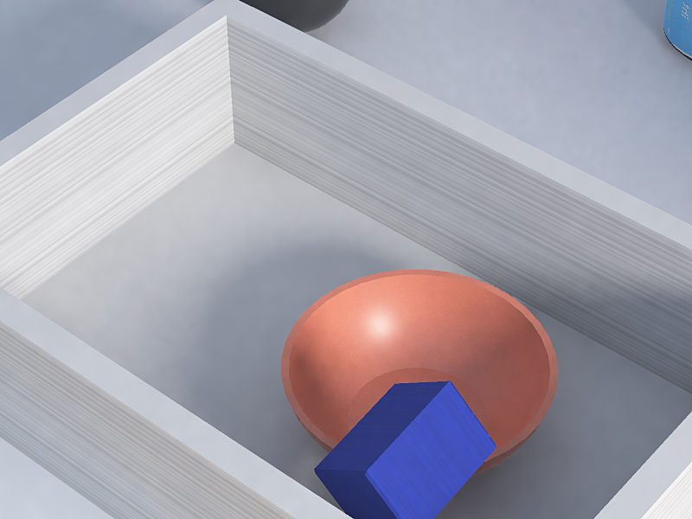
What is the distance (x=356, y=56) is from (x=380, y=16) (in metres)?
0.035

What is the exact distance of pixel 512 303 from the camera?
683 mm

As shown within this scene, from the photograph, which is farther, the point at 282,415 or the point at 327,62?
the point at 327,62

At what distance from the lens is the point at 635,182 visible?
793mm

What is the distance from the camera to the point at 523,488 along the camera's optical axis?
0.661 m

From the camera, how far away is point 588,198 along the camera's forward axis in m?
0.672

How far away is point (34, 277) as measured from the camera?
2.414ft

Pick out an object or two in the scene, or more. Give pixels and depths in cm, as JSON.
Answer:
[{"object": "block", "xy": [406, 454], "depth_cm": 58.2}]

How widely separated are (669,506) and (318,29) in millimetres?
377

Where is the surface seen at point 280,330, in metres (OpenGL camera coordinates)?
(-0.027, -0.029, -0.722)

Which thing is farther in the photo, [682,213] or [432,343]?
[682,213]

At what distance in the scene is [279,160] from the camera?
793 millimetres

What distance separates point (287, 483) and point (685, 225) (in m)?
0.192

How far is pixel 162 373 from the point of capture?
2.312 feet

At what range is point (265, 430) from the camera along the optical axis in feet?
2.239

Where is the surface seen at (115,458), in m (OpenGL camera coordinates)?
(-0.082, -0.071, -0.625)

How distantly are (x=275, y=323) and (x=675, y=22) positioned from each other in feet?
0.878

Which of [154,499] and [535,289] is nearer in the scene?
[154,499]
